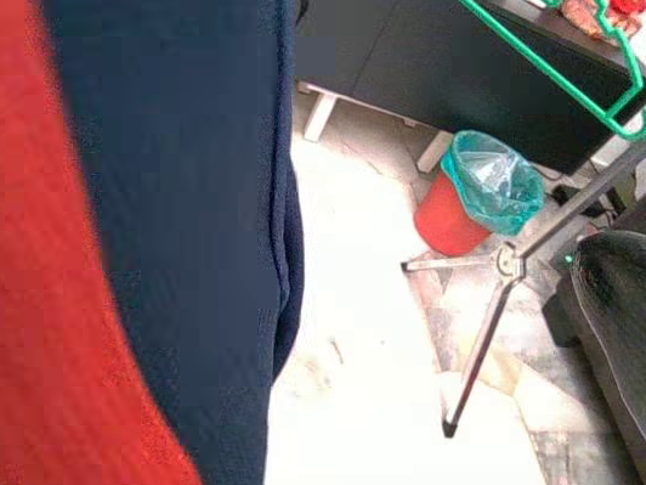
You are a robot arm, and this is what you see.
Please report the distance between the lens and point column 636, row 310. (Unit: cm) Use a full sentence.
Looking through the camera, point column 636, row 310 is about 7.5 centimetres away.

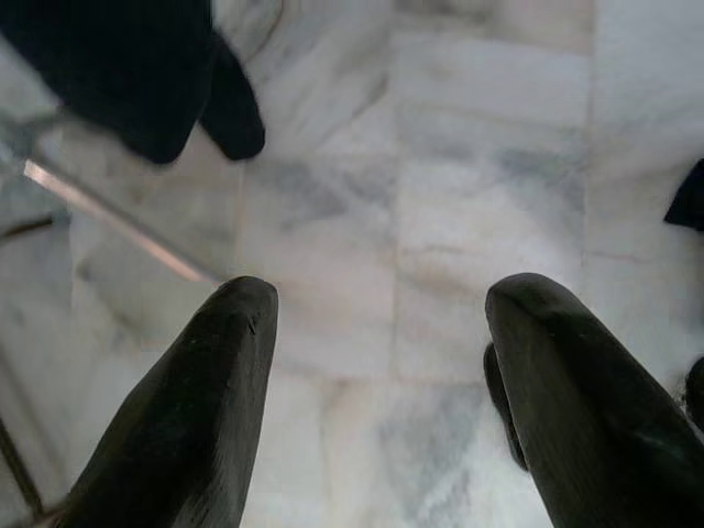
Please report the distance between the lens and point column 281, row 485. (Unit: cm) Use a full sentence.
Looking through the camera, point column 281, row 485 is about 71.0 centimetres away.

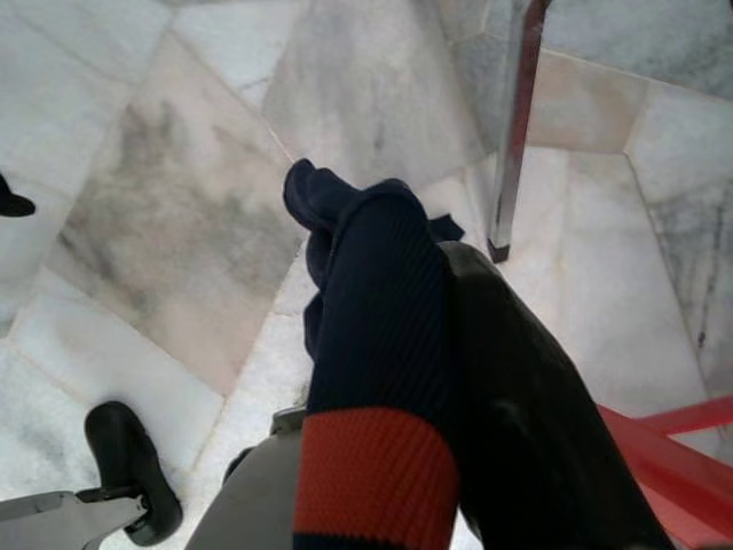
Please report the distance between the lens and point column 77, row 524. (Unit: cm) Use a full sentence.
Looking through the camera, point column 77, row 524 is about 44.5 centimetres away.

